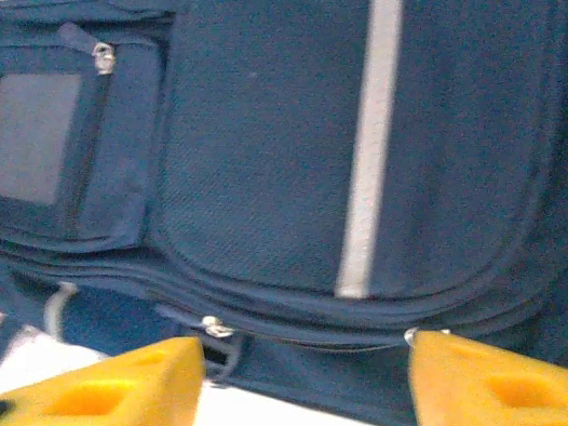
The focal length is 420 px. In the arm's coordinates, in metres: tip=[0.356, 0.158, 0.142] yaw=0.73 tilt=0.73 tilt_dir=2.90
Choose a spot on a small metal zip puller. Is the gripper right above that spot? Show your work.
Small metal zip puller: pixel (75, 37)
Where the gripper would land: (386, 317)
Gap right in the image ~ -0.161 m
Gap up in the image ~ 0.143 m
Image right, in the arm's axes = (cos(yaw), sin(yaw)) = (cos(0.73), sin(0.73)) = (0.745, 0.667)
Image up, in the arm's axes = (-sin(yaw), cos(yaw)) = (-0.667, 0.745)
Move = gap right * image right + gap up * image up = -0.161 * (0.745, 0.667) + 0.143 * (-0.667, 0.745) = (-0.215, -0.001) m
New position = tip + move = (0.356, 0.158) + (-0.215, -0.001) = (0.141, 0.157) m
Distance to move = sqrt((-0.215)**2 + (-0.001)**2) = 0.215 m
Lined up (within 0.02 m)? 0.215 >= 0.02, so no
